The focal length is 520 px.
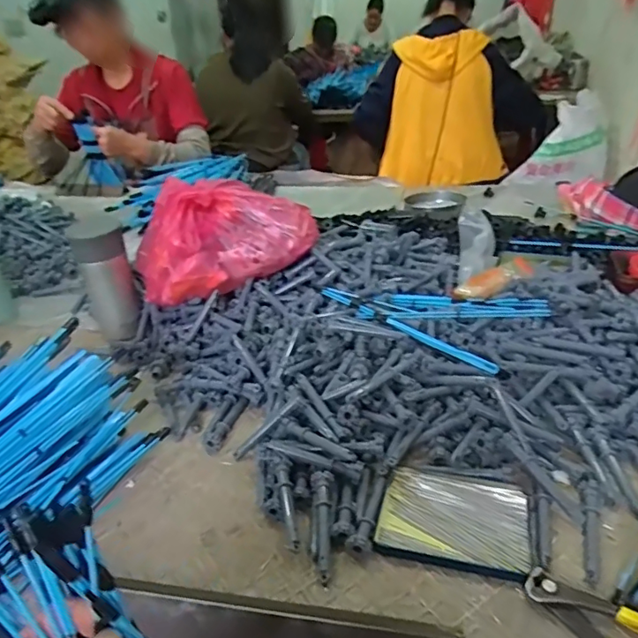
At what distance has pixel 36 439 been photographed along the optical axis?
452 mm

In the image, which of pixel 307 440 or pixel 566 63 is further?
pixel 566 63

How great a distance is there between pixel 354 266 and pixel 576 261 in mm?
321

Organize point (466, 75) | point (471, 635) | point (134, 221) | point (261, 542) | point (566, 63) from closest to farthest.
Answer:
point (471, 635) → point (261, 542) → point (134, 221) → point (466, 75) → point (566, 63)

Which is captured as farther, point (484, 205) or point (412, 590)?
point (484, 205)

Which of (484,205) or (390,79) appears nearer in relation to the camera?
(484,205)

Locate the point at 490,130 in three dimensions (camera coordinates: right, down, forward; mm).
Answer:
(608, -670, 1883)

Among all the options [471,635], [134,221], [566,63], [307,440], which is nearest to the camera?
[471,635]

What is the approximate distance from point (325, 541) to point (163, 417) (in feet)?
0.900

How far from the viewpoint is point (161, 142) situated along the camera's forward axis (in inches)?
61.00

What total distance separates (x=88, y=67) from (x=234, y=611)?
1.534 meters

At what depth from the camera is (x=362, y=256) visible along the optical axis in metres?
0.784

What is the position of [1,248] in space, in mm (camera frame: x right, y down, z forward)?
(-611, -135, 999)

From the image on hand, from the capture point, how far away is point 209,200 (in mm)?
730

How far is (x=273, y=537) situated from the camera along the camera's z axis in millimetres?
457

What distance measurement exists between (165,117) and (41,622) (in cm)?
151.6

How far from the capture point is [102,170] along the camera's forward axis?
1.466 metres

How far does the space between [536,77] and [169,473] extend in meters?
2.524

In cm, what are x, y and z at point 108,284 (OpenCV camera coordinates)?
(-30.5, -4.9, 75.0)

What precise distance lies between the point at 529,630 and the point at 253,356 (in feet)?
1.293

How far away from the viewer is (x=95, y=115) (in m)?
1.426

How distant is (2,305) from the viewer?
922 millimetres

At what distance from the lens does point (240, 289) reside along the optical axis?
0.754 meters
